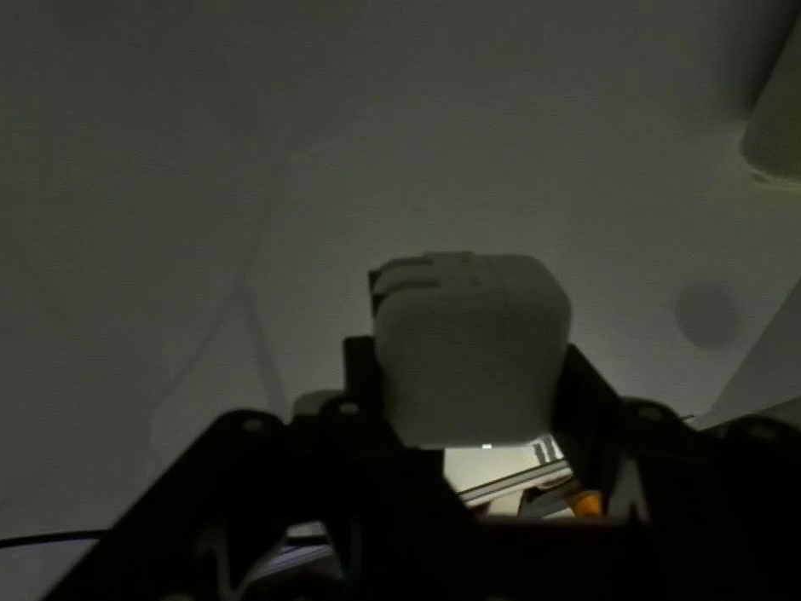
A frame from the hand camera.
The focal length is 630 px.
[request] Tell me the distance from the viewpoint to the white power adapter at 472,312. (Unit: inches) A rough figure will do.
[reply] Approximately 5in.
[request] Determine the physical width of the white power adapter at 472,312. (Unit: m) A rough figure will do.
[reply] Probably around 0.04m.
